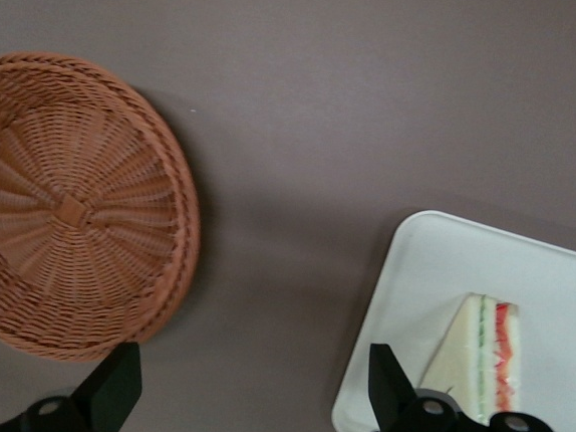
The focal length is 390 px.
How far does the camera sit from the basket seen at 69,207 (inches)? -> 16 in
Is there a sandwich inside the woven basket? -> No, the woven basket is empty in the part that can be seen.
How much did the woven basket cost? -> I can't tell the basket's price from the photo.
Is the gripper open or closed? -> The gripper is open.
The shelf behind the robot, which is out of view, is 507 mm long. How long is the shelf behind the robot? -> 507 mm
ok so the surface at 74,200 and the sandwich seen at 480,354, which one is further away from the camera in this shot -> the surface at 74,200
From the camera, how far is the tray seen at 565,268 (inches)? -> 15 in
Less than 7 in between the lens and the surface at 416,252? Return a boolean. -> false
